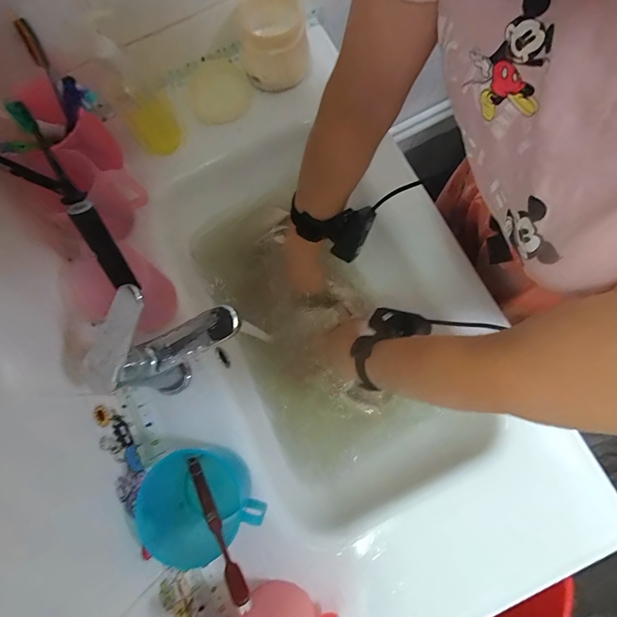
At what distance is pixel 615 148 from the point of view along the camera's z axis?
17.5 centimetres

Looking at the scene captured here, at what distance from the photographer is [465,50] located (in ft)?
0.791

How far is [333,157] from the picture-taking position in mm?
386

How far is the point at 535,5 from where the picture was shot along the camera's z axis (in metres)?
0.195

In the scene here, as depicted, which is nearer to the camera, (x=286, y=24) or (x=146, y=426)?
(x=146, y=426)

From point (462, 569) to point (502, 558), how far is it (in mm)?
46

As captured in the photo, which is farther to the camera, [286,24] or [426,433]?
[286,24]

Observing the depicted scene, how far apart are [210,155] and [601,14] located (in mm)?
476

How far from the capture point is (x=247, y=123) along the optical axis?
55.0cm

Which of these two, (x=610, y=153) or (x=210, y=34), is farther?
(x=210, y=34)

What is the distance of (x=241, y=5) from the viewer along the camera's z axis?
51.6 cm

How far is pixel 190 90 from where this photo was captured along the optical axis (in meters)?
0.584

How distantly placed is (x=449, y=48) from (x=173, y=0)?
39.6 centimetres

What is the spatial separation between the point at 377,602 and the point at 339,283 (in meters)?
0.409

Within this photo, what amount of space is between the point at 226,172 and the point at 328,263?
207 millimetres

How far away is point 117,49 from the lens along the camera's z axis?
0.465 meters

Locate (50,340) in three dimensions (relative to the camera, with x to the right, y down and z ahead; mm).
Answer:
(-329, 41, 471)

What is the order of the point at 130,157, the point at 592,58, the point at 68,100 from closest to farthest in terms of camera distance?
the point at 592,58, the point at 68,100, the point at 130,157

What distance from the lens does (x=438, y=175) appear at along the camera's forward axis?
0.536m

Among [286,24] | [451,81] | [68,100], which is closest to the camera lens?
[451,81]

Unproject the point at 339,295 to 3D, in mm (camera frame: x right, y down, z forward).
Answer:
(48, -21, 587)

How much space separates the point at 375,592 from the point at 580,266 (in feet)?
1.335

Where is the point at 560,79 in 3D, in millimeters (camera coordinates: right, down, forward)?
(128, -116, 193)
